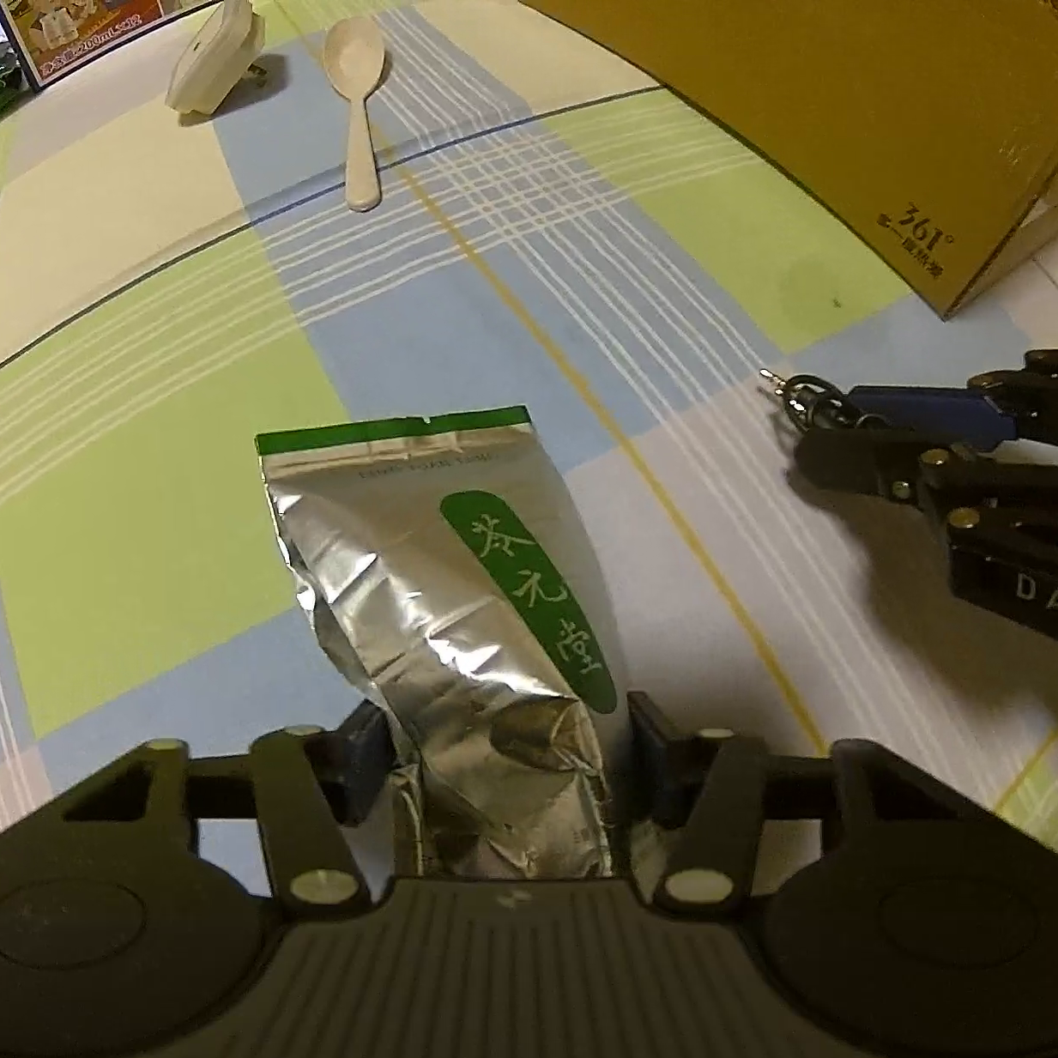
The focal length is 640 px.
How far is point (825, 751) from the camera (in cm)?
16.6
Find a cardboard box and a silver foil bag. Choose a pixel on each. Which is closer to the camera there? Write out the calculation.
Cardboard box: pixel (953, 129), depth ≈ 15.8 cm
Silver foil bag: pixel (433, 544), depth ≈ 13.4 cm
Comparison: 13.4 < 15.8
Answer: silver foil bag
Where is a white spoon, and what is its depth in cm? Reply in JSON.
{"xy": [353, 56], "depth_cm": 26.7}
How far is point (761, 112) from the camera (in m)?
0.236
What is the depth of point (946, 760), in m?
0.165
